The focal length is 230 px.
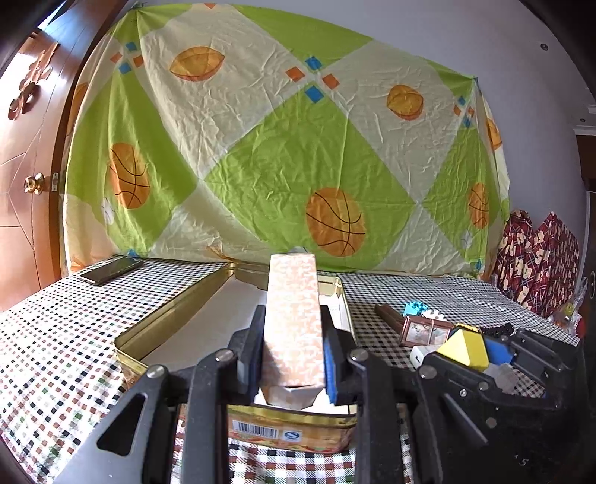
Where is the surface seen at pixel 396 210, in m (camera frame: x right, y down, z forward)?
(0.273, -0.114, 0.537)

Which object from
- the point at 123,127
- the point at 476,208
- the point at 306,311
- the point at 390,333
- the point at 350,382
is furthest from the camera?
the point at 476,208

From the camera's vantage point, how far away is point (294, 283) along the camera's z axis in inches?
4.48

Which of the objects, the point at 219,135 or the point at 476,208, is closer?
the point at 219,135

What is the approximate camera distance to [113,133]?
0.370 meters

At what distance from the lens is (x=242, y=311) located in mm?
313

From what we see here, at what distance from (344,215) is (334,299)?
23.2 cm

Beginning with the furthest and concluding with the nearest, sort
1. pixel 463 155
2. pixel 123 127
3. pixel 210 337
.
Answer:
pixel 463 155
pixel 123 127
pixel 210 337

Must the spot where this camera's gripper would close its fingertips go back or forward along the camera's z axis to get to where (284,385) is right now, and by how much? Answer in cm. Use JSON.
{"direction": "back", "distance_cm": 5.2}

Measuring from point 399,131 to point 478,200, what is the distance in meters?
0.390

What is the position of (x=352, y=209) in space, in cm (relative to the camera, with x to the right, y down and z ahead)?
(14.4, -10.7, 51.9)

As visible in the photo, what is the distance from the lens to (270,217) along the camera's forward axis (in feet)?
1.649

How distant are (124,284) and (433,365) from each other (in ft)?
1.505

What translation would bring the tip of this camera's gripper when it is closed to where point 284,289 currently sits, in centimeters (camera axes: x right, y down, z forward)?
(-0.3, -1.8, -1.9)

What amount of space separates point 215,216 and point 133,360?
16.32 inches

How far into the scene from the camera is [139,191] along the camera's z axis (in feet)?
1.431

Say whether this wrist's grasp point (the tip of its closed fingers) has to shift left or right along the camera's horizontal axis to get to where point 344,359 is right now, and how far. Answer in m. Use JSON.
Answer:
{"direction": "right", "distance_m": 0.020}

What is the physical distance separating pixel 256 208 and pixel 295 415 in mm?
441

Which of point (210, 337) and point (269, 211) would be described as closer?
point (210, 337)

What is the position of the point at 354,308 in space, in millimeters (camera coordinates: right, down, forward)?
(110, 95, 381)

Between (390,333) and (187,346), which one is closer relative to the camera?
(187,346)

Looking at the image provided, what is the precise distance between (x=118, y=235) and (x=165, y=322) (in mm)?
398

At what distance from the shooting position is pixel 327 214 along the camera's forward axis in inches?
20.19

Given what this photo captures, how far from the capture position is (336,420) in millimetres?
106

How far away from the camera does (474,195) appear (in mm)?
566

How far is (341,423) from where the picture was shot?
0.348 feet

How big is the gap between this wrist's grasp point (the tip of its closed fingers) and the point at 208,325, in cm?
17.5
